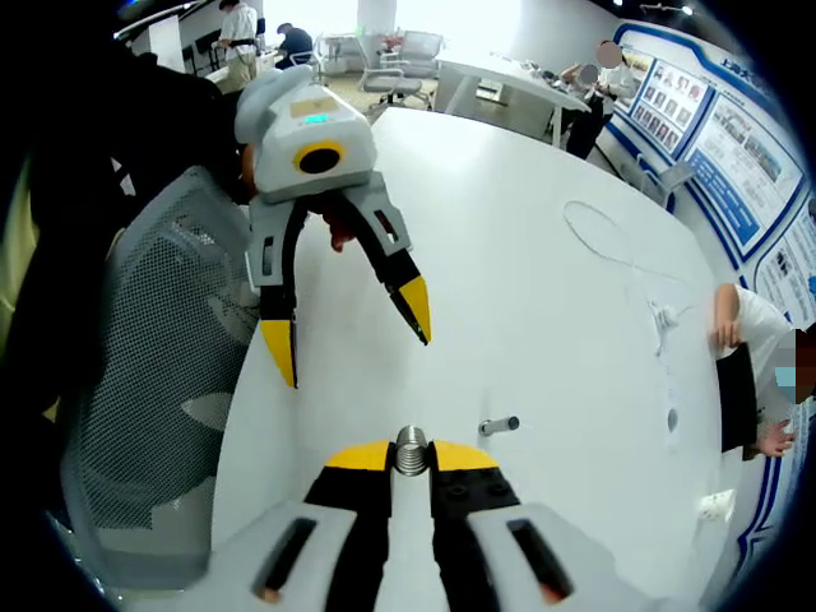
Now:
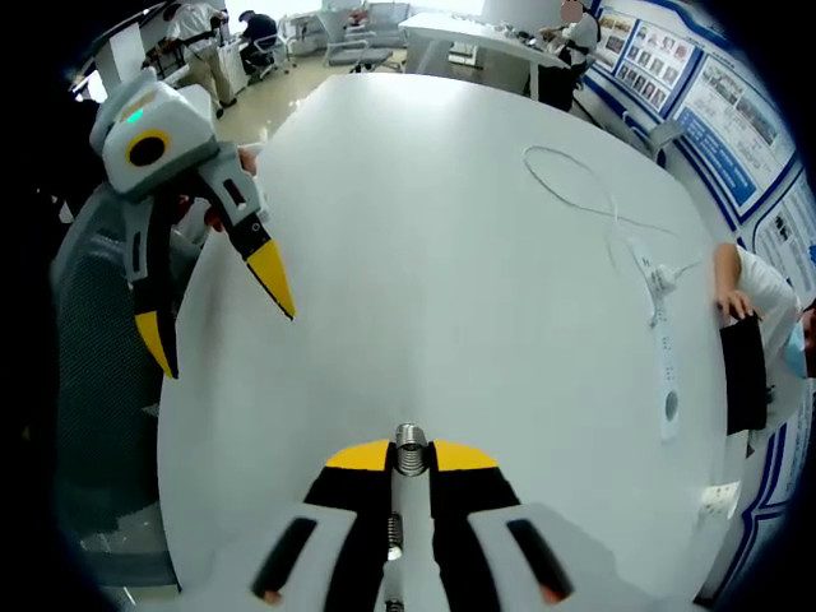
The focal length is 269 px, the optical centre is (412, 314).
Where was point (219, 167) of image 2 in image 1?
[369, 196]
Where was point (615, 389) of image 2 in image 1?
[628, 402]
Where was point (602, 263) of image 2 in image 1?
[621, 303]
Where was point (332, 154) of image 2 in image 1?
[409, 189]
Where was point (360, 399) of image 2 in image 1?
[450, 398]
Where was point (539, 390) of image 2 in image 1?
[576, 398]
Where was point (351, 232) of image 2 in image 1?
[437, 263]
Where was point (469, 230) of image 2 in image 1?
[526, 271]
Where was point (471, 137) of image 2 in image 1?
[521, 188]
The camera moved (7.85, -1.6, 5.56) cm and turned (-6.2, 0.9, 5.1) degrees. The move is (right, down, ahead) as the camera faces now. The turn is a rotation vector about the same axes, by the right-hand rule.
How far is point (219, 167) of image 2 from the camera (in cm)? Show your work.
Same point in image 1: (369, 196)
Lens distortion: too large to triangulate
Estimated depth ≈ 12.0 cm
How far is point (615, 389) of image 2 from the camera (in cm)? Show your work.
Same point in image 1: (628, 402)
Lens distortion: too large to triangulate
Estimated depth ≈ 21.6 cm
